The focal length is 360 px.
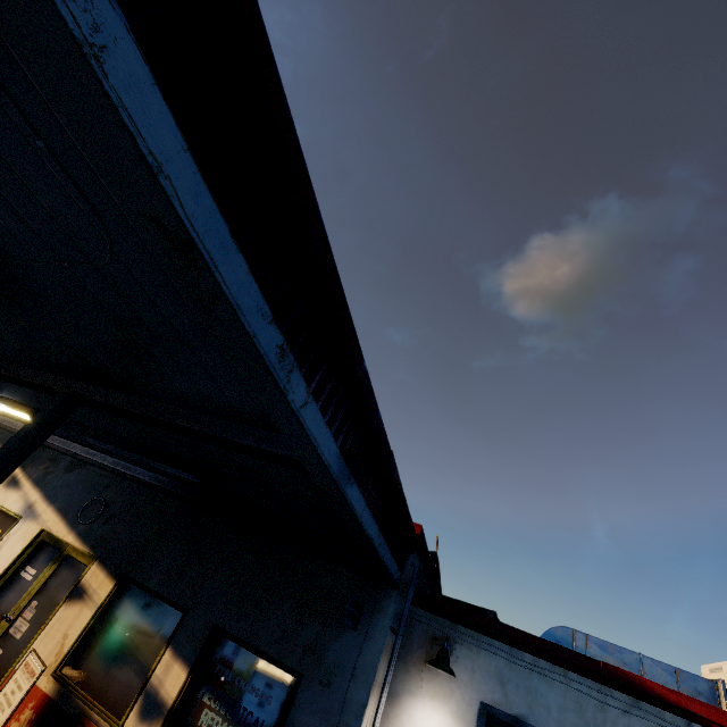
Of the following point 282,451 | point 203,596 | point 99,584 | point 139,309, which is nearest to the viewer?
point 139,309

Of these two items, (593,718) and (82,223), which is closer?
(82,223)

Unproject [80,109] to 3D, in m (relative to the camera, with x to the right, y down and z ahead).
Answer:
(-0.91, -0.81, 1.16)

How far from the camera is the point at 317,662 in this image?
210 inches

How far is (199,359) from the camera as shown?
2.91 m

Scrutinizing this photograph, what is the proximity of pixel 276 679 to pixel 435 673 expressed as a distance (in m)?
2.43

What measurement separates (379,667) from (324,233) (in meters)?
6.06

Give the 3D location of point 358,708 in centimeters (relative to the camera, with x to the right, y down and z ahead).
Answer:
(-7, 466, 492)

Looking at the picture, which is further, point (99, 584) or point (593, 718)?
point (99, 584)

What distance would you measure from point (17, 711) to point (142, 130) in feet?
29.5

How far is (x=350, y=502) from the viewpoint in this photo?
3324mm

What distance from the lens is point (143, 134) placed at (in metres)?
1.20

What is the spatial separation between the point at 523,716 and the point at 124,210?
7.55m

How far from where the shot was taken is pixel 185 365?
3.09 m

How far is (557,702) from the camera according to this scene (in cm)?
520

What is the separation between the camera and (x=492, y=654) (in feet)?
18.6

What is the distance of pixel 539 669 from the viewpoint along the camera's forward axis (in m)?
5.46

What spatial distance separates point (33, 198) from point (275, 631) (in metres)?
6.33

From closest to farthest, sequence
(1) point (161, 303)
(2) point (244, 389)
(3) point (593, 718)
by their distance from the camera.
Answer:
(1) point (161, 303), (2) point (244, 389), (3) point (593, 718)

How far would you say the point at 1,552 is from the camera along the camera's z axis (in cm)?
771

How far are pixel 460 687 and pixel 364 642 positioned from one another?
65.7 inches

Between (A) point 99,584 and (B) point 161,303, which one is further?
(A) point 99,584

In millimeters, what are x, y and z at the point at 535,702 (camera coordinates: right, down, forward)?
(2480, 4886, 5238)
